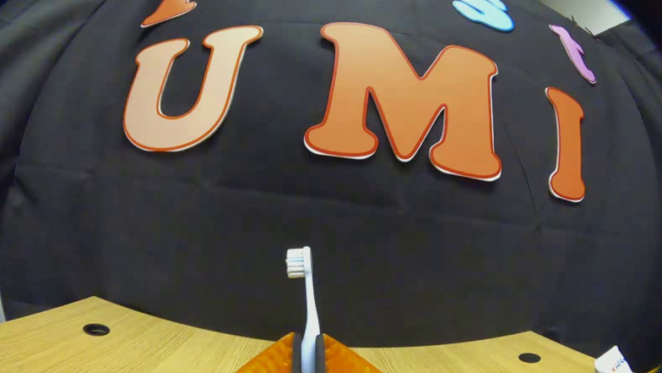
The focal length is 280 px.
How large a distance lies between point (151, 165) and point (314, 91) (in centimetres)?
35.6

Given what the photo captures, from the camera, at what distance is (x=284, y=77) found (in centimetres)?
46.9

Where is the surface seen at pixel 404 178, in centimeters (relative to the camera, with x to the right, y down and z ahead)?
(13.0, -1.9, 46.4)

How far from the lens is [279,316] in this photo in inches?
17.54

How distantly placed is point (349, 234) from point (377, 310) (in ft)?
0.588

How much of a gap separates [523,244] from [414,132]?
35.1 cm

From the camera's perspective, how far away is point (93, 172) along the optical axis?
17.71 inches

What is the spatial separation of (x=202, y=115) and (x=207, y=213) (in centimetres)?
21.1

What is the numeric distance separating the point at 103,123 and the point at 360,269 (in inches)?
27.41

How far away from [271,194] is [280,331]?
0.988ft

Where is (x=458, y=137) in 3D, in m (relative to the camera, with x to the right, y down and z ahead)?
(0.242, -0.110, 0.465)

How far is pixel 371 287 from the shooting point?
0.456 metres

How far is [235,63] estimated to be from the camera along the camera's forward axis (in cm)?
46.7

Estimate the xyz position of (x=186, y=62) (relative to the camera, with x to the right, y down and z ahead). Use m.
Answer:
(-0.308, -0.326, 0.479)

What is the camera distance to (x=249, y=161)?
17.95 inches

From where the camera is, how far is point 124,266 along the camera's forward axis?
433 millimetres

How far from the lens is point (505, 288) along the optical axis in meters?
0.451

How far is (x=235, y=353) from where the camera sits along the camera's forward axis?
379 millimetres
